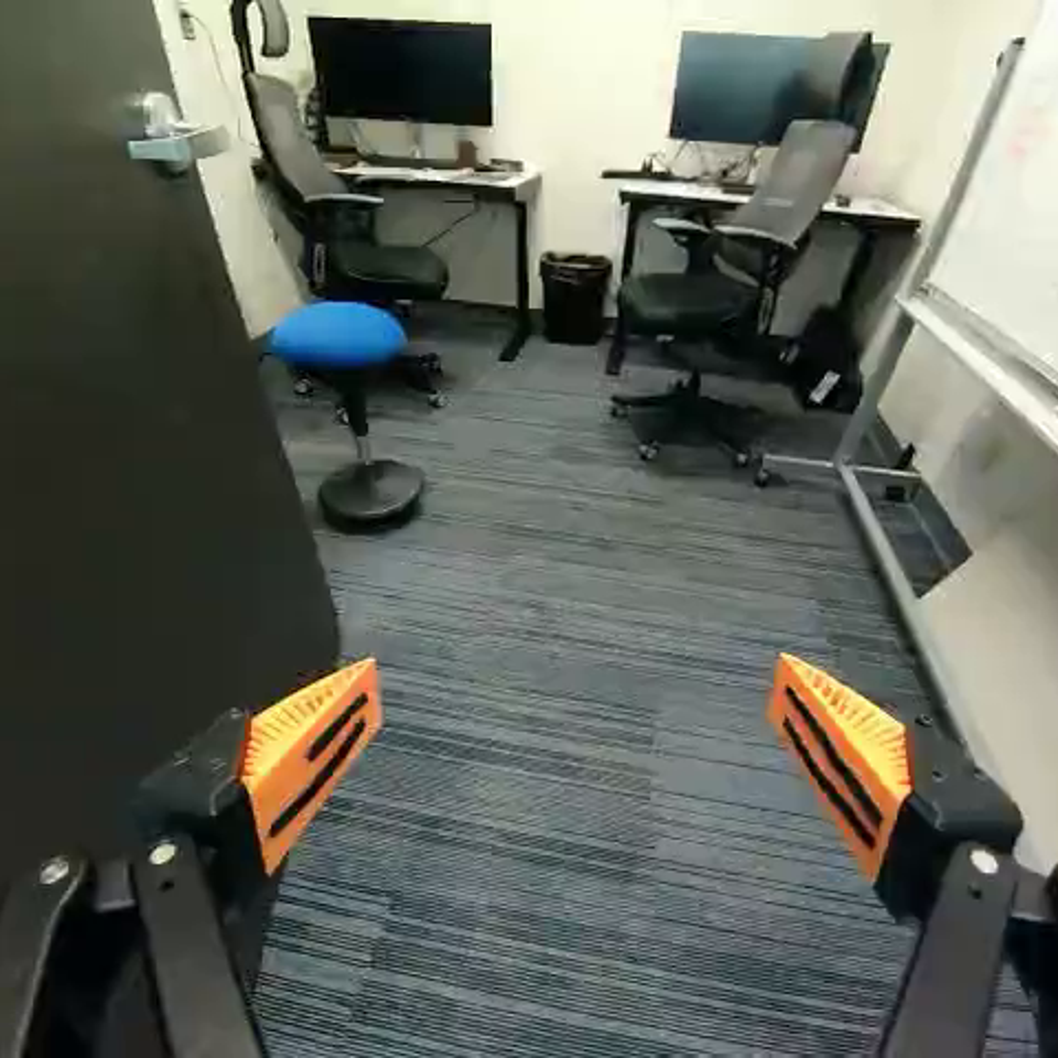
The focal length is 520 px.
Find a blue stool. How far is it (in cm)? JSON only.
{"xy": [336, 342], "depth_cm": 122.2}
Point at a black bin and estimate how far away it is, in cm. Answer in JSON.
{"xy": [576, 276], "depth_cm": 267.8}
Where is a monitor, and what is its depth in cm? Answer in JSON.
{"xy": [395, 71], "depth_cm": 225.4}
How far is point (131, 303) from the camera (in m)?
0.524
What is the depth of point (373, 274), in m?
1.831
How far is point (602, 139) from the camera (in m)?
2.444
